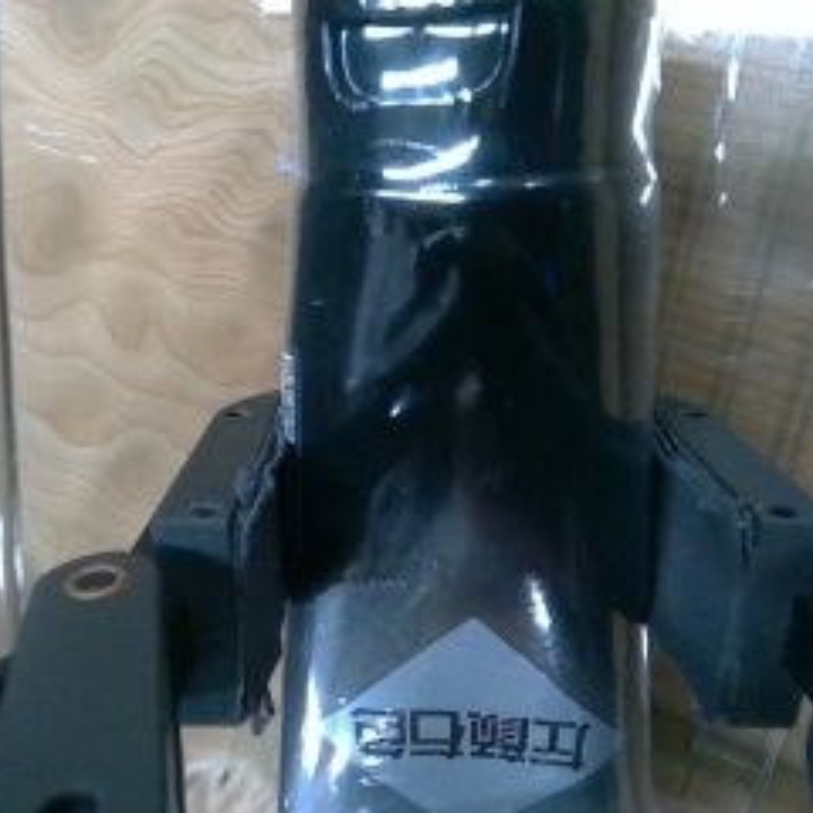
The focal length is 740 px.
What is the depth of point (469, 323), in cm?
7.4
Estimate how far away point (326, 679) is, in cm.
8.2
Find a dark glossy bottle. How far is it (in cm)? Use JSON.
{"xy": [469, 398], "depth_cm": 7.6}
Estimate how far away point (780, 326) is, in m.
0.104
